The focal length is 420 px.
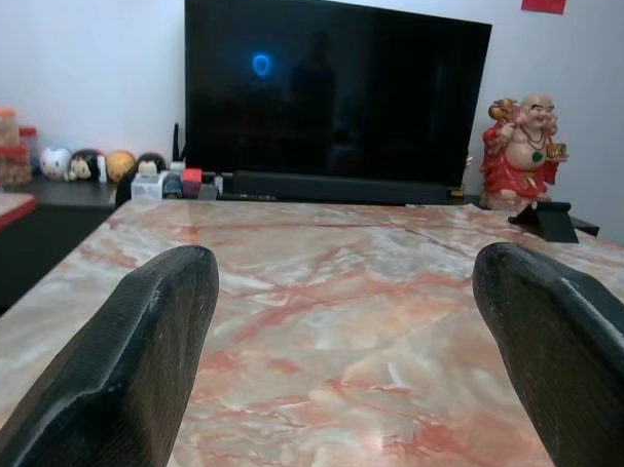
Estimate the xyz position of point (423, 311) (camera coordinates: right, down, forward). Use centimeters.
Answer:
(11.4, 8.1, 42.9)

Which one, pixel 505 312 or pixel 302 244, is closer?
pixel 505 312

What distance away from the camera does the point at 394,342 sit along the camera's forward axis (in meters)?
0.370

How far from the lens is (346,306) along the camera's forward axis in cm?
43.0

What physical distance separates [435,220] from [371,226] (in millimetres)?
150

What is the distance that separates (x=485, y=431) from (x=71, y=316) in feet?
1.163

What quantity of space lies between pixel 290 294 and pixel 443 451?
22.8 cm

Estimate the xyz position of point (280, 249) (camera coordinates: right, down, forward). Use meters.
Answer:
(-0.043, 0.023, 0.568)

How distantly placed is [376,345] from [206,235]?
13.09 inches

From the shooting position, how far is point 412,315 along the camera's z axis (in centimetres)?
42.0

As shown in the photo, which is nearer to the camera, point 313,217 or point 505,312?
point 505,312

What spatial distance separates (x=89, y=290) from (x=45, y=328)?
73mm

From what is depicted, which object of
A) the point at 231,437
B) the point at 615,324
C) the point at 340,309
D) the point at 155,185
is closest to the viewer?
the point at 615,324

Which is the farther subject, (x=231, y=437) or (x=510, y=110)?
(x=510, y=110)

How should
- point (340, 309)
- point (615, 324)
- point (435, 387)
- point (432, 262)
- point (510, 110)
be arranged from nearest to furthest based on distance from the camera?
point (615, 324)
point (435, 387)
point (340, 309)
point (432, 262)
point (510, 110)

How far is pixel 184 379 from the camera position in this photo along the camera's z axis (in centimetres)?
8.2

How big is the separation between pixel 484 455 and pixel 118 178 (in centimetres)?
153.0

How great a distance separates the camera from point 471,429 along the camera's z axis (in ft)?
0.909

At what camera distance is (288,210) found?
0.788 meters

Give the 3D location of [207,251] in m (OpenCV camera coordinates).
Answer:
(-0.024, 0.004, 0.098)

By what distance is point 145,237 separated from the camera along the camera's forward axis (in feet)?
1.918

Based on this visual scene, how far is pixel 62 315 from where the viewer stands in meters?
0.381

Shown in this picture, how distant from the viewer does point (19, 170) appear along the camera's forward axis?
4.531 ft
